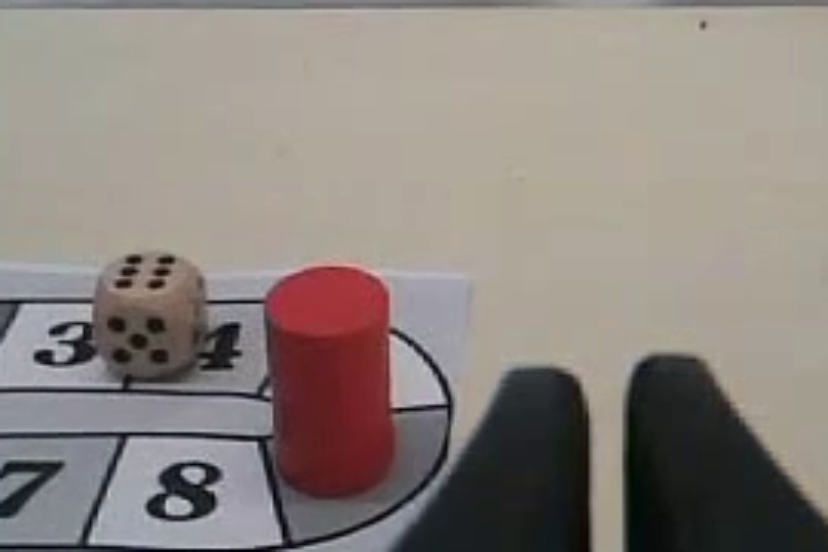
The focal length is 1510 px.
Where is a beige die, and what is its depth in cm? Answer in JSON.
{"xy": [151, 302], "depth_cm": 45.5}
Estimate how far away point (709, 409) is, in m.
0.105
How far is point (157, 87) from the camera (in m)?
0.641
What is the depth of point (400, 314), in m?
0.501
